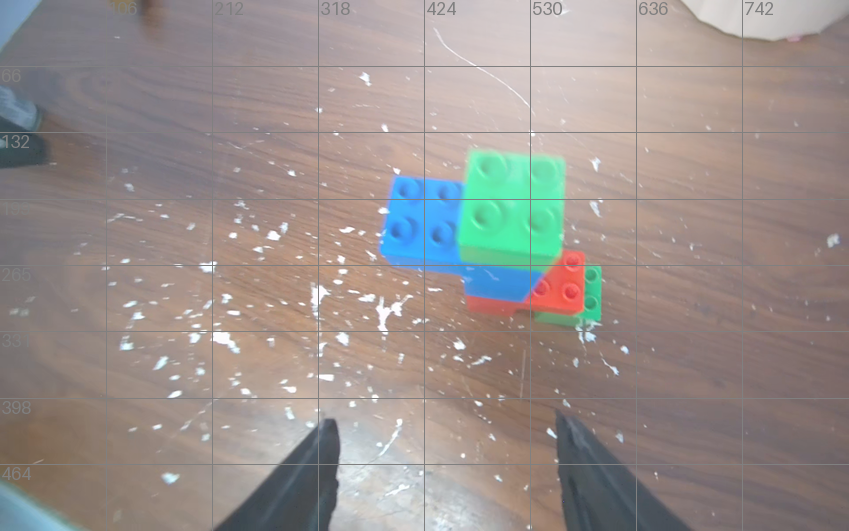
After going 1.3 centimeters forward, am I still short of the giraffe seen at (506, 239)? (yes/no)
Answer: Yes.
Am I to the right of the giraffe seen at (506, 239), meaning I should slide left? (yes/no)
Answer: No.
